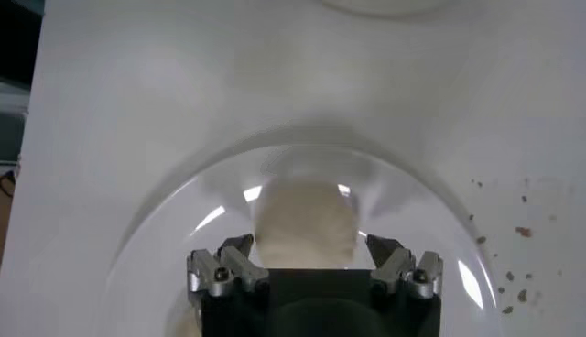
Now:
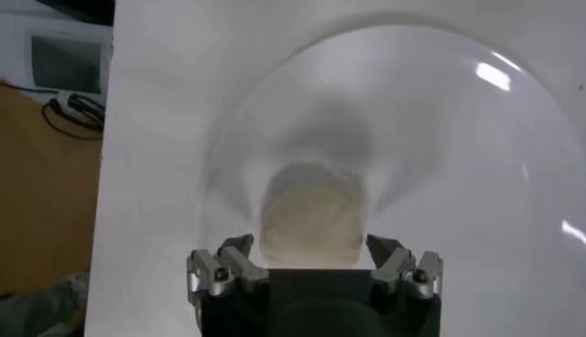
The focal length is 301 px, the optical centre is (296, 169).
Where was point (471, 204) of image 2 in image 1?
hidden
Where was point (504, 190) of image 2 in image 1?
hidden
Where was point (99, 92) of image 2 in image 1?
hidden
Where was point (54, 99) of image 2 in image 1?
[11, 171]
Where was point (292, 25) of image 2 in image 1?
[198, 137]
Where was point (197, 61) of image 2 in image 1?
[105, 175]
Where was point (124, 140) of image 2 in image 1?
[26, 258]
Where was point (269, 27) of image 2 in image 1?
[176, 140]
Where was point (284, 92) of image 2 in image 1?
[187, 205]
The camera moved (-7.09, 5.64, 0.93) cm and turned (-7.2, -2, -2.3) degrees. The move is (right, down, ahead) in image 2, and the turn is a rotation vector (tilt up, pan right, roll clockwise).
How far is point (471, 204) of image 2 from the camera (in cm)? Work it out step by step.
In image 1: hidden, so can't triangulate
Depth by eye: about 25.6 cm
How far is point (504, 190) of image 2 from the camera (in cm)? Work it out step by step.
In image 1: hidden, so can't triangulate
Depth by eye: about 25.5 cm
